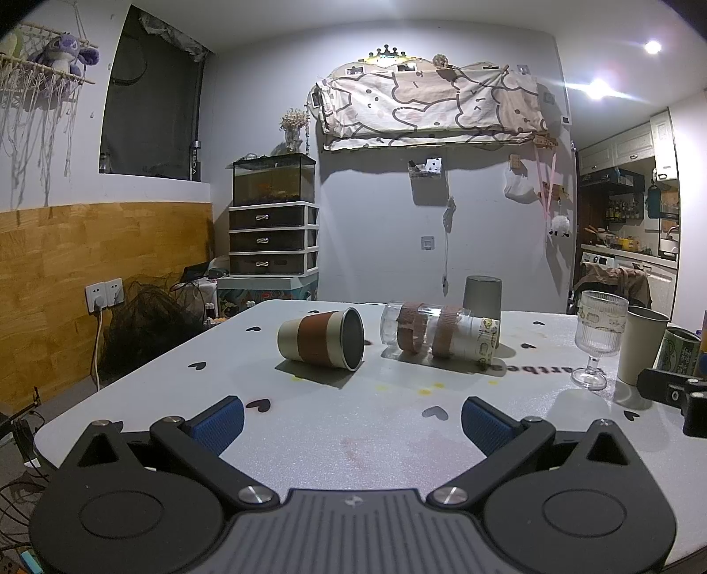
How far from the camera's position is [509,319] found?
26.30 inches

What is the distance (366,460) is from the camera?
260mm

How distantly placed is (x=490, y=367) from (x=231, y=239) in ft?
3.623

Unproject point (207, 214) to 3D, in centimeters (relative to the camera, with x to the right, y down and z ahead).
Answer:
(-69.1, -51.8, 141.4)

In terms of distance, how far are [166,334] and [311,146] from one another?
962 millimetres

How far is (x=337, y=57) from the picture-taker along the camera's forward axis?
3.684 feet

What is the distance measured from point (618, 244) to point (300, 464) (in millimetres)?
3103

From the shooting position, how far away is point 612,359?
1.425ft

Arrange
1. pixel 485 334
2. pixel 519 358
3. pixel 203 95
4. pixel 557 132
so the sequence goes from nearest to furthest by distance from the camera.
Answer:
pixel 485 334, pixel 519 358, pixel 557 132, pixel 203 95

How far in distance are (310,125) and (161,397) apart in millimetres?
1301

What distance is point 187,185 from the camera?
4.084 ft

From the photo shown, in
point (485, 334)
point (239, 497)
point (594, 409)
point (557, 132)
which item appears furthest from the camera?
point (557, 132)

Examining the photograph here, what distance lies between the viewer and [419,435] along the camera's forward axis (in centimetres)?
29.4

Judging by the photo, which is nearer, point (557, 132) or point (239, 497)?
point (239, 497)

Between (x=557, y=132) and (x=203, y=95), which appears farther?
(x=203, y=95)

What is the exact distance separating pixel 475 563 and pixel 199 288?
1.277 m

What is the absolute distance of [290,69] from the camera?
1.175 metres

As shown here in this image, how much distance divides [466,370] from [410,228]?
0.972 meters

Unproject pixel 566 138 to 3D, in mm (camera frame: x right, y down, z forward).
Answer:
(904, -778, 1017)

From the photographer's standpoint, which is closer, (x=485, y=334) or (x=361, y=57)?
(x=485, y=334)

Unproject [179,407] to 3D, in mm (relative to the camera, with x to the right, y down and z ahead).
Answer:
(-195, 96, 328)

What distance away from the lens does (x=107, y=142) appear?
31.71 inches

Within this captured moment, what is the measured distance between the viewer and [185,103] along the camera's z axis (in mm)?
1191
